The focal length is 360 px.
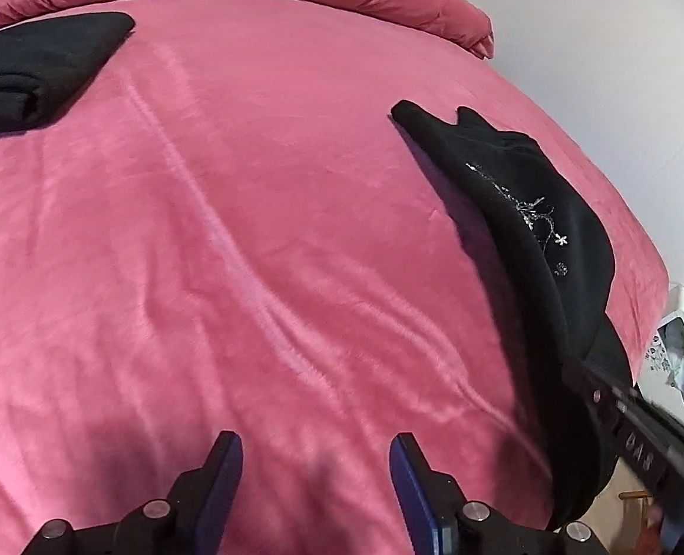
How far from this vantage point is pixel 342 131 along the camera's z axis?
0.320 metres

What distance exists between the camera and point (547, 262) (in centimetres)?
27.0

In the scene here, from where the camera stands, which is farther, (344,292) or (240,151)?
(240,151)

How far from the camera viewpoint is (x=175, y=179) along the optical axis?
21.7 cm

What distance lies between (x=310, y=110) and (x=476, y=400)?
0.289 m

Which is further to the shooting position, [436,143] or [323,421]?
[436,143]

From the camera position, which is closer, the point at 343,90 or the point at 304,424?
the point at 304,424

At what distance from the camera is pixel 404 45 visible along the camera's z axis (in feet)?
2.102

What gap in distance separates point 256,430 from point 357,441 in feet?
0.176

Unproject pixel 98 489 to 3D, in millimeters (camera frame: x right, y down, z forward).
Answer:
(-109, 90, 113)

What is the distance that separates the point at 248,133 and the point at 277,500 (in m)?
0.259

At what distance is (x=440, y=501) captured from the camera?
0.071 metres

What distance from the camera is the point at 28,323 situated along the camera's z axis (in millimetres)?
135

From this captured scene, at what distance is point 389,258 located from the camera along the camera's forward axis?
251 mm

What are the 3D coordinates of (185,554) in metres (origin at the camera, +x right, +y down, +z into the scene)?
(-0.030, 0.052, 0.050)

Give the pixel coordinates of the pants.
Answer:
(530, 217)

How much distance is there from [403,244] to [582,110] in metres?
1.596

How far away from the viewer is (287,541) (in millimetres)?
135
